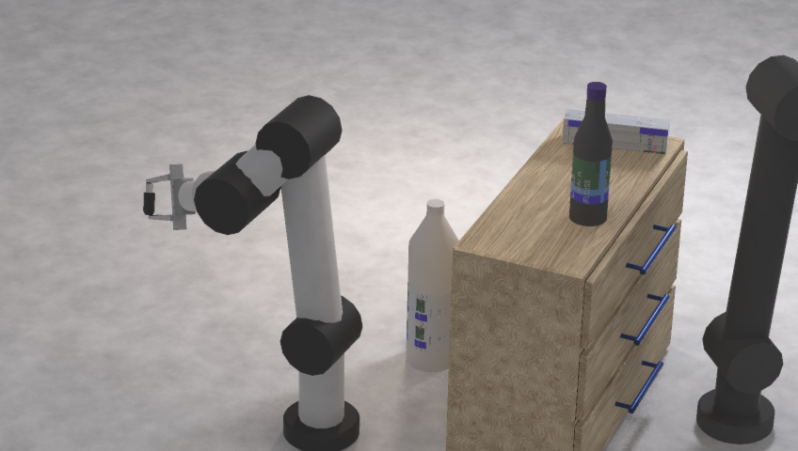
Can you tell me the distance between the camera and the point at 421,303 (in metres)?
3.86

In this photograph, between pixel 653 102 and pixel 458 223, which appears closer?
pixel 458 223

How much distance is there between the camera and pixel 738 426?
12.247ft

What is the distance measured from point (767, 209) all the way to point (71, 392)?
121.4 centimetres

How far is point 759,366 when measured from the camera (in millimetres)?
3687

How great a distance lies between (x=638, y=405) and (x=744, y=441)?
0.19 metres

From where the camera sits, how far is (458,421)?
3.63 metres

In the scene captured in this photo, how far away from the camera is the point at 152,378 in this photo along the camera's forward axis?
388.9cm

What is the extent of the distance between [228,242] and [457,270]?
2.995ft

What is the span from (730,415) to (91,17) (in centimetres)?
208.6

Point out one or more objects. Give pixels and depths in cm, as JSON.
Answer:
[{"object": "box", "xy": [625, 132], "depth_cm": 376.7}, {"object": "plug", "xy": [149, 200], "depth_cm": 368.5}]

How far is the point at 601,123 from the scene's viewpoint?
3481mm

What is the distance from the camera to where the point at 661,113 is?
4.83 m

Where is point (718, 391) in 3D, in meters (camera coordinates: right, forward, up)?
(0.531, 3.753, -0.276)

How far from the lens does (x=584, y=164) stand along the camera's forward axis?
3.50m

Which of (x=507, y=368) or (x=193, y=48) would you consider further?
(x=193, y=48)

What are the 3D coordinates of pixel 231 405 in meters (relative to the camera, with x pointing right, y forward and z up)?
(-0.284, 3.821, -0.305)
